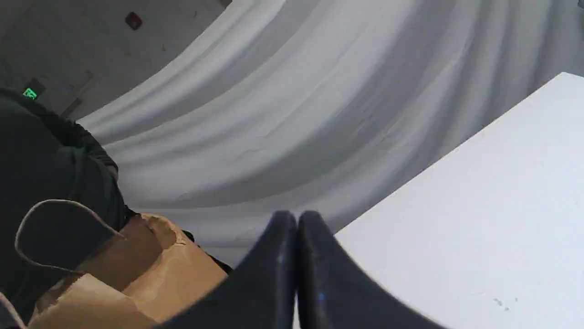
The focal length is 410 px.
How much distance lies between the surface at 263,276 and the surface at 398,281, point to point? Use a full sentence.
The estimated distance from the surface at 398,281 to the surface at 263,276 is 47.0 cm.

What depth does the camera see the surface at 263,276 at? Use a full sentence.
The range from the camera to the surface at 263,276 is 8.0 cm.

Between the surface at 290,158 and the surface at 224,302, what's closest to the camera? Use a full sentence.
Comparing how far the surface at 290,158 and the surface at 224,302 are from the camera, the nearer is the surface at 224,302.

Quick one: depth of the surface at 398,281? Use a full sentence.
Along the camera's viewing axis, the surface at 398,281 is 50.7 cm out.

